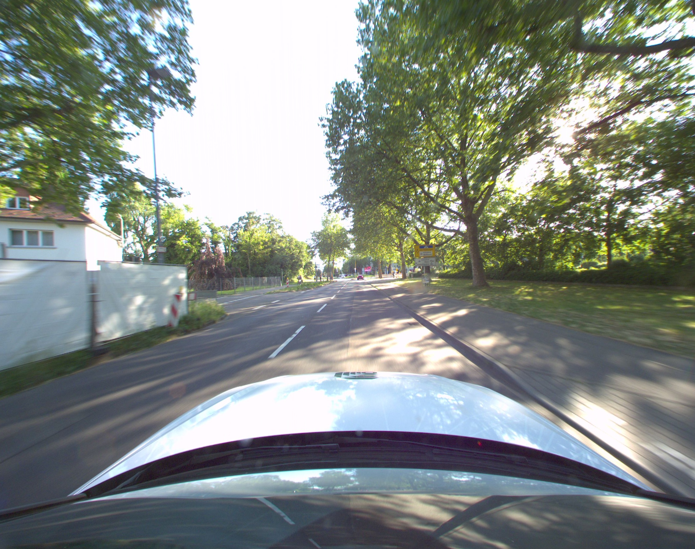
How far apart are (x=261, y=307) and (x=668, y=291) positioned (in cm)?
2007

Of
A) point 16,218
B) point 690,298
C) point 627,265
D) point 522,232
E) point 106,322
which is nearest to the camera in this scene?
point 106,322

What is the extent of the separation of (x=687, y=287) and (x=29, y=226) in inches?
1742

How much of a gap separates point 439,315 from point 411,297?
22.0 feet

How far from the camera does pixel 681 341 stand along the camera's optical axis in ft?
14.7

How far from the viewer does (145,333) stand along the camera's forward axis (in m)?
6.76

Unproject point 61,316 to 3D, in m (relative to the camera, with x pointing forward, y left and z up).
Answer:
(4.95, 5.54, -0.83)

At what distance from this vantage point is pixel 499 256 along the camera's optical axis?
32429 mm

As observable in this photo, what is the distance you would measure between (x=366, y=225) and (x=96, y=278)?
1074 inches

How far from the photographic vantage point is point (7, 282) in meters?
4.23

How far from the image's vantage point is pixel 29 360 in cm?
434

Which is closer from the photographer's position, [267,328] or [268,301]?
[267,328]

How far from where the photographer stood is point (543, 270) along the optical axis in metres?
23.7

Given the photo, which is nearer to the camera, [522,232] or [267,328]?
[267,328]

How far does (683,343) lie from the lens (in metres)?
4.42

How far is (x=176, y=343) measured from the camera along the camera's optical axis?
6.34 metres

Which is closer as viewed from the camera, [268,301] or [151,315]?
[151,315]

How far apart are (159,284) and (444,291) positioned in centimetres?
1542

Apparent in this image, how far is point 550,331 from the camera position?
230 inches

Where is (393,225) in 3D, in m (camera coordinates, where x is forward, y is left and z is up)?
(31.76, -5.04, 5.70)

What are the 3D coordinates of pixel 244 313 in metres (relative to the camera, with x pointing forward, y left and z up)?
(11.70, 4.84, -1.79)

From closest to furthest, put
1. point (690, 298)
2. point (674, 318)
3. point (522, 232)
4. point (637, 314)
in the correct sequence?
point (674, 318) → point (637, 314) → point (690, 298) → point (522, 232)

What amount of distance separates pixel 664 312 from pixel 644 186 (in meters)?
13.0
